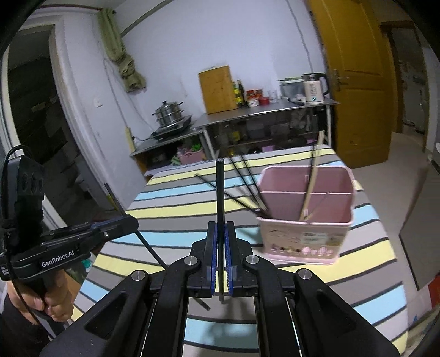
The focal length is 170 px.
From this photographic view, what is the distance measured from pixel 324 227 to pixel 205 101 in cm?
160.5

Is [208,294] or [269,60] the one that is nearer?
[208,294]

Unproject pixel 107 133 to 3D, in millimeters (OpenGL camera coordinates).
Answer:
(-938, 432, -1162)

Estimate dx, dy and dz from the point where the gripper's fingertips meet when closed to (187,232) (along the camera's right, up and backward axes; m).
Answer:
(-0.079, -0.083, -0.276)

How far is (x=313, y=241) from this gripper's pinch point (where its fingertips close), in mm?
170

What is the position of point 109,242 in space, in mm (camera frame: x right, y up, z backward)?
(-355, -191, -441)

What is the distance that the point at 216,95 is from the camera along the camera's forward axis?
1.45 metres

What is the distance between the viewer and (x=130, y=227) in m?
0.15

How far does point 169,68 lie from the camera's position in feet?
4.49

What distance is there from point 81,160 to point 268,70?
2.20 meters

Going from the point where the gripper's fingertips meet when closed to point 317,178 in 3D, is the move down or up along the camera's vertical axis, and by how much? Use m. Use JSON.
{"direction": "up", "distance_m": 0.046}

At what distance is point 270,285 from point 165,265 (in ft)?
0.53

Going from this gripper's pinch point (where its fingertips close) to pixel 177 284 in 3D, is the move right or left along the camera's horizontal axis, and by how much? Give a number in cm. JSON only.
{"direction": "left", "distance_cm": 1.8}

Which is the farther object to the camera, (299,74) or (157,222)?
(299,74)

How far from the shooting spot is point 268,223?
0.23 m

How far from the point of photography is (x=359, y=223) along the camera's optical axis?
253 millimetres

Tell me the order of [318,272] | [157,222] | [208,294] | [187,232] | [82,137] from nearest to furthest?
1. [208,294]
2. [318,272]
3. [187,232]
4. [157,222]
5. [82,137]

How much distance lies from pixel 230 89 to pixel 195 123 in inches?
18.54

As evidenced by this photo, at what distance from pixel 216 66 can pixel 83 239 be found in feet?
5.57

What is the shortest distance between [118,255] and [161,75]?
5.564ft

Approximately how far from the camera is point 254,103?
136.5 cm

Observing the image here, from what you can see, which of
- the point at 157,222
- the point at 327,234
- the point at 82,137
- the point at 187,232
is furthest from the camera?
the point at 82,137

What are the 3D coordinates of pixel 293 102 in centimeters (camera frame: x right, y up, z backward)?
(61.2, 67.2, -117.7)

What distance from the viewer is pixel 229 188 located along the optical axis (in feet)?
1.65

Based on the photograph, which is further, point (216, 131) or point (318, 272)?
point (216, 131)

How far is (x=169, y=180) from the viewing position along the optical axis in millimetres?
664

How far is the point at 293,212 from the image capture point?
0.25 m
